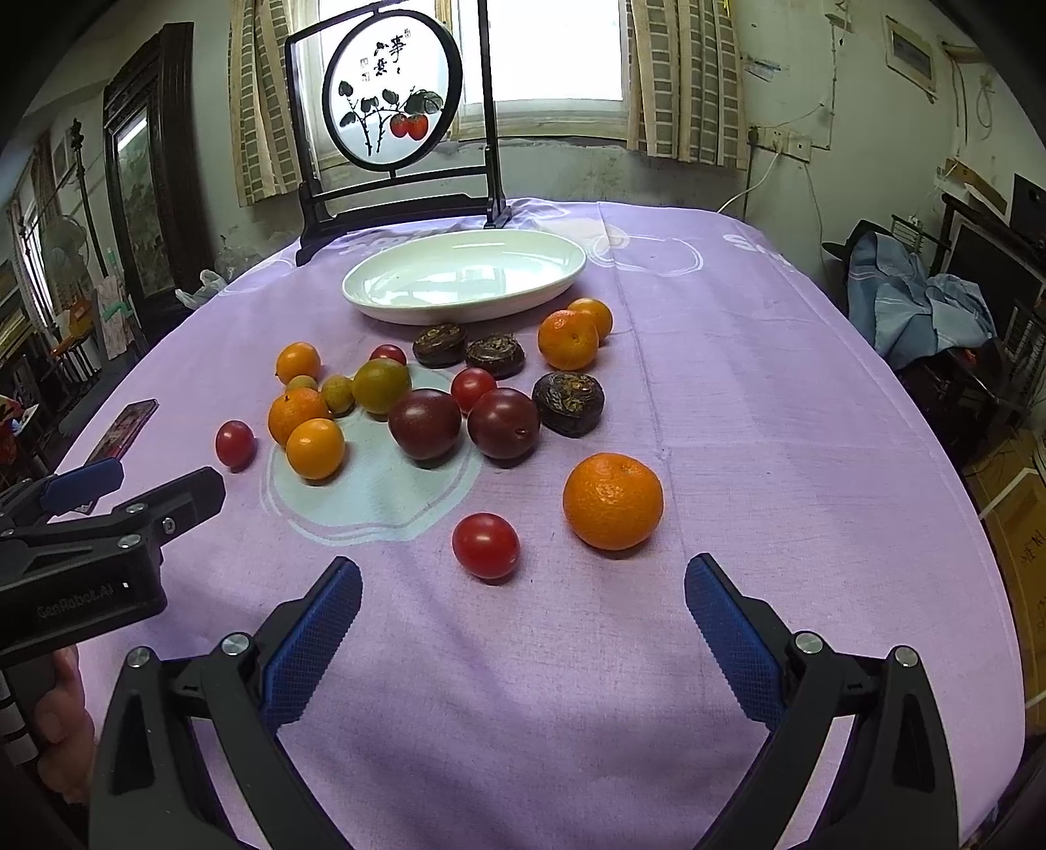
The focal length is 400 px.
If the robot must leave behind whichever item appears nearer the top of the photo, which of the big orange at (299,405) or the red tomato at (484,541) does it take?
the red tomato
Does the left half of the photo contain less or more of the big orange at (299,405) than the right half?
more
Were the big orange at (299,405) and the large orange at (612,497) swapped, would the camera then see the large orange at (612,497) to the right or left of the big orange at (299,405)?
left
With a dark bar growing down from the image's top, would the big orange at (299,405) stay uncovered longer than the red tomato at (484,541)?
no
